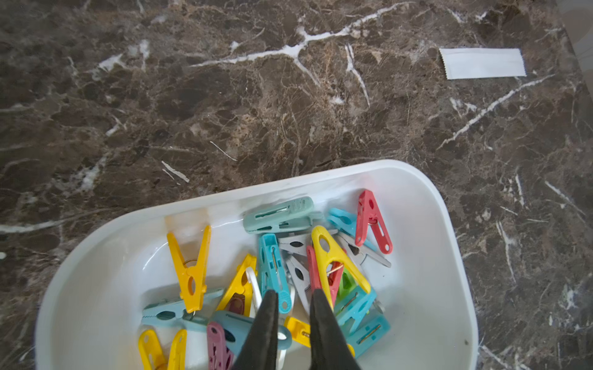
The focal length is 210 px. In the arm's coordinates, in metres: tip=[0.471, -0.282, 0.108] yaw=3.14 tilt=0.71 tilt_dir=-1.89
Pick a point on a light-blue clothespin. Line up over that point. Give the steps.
Light-blue clothespin: at (272, 273)
Going straight down, the gripper lands at: (271, 272)
Offset right in the image ≈ 0.001 m
Offset up in the image ≈ -0.001 m
Image right, in the arm's axes = (cos(yaw), sin(yaw)) = (cos(3.14), sin(3.14)) = (-1.000, 0.002)
Image up, in the arm's axes = (-sin(yaw), cos(yaw)) = (-0.002, -1.000)
Move = offset right × image right + offset up × image up = 0.001 × (-1.000, 0.002) + (-0.001) × (-0.002, -1.000) = (-0.001, 0.001) m
Target = tip + move = (0.471, -0.282) + (-0.001, 0.001) = (0.470, -0.281) m
Distance to move = √((-0.001)² + 0.001²) = 0.001 m
Lined up already (within 0.02 m)? 0.001 < 0.02, so yes
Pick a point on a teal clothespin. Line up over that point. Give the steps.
Teal clothespin: at (353, 307)
Going straight down, the gripper lands at: (271, 272)
Offset right in the image ≈ 0.067 m
Offset up in the image ≈ -0.029 m
Image right, in the arm's axes = (cos(yaw), sin(yaw)) = (cos(3.14), sin(3.14)) = (-1.000, 0.002)
Image up, in the arm's axes = (-sin(yaw), cos(yaw)) = (-0.002, -1.000)
Move = offset right × image right + offset up × image up = 0.067 × (-1.000, 0.002) + (-0.029) × (-0.002, -1.000) = (-0.067, 0.029) m
Target = tip + move = (0.471, -0.282) + (-0.067, 0.029) = (0.404, -0.253) m
Distance to move = √((-0.067)² + 0.029²) = 0.073 m
Lined up already (within 0.02 m)? 0.073 ≥ 0.02, so no
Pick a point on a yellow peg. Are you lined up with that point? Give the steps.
Yellow peg: at (190, 275)
Going straight down, the gripper lands at: (271, 272)
Offset right in the image ≈ -0.058 m
Offset up in the image ≈ 0.001 m
Image right, in the arm's axes = (cos(yaw), sin(yaw)) = (cos(3.14), sin(3.14)) = (-1.000, 0.002)
Image up, in the arm's axes = (-sin(yaw), cos(yaw)) = (-0.002, -1.000)
Move = offset right × image right + offset up × image up = -0.058 × (-1.000, 0.002) + 0.001 × (-0.002, -1.000) = (0.058, -0.001) m
Target = tip + move = (0.471, -0.282) + (0.058, -0.001) = (0.529, -0.283) m
Distance to move = √(0.058² + (-0.001)²) = 0.058 m
Lined up (within 0.02 m)? 0.058 ≥ 0.02, so no
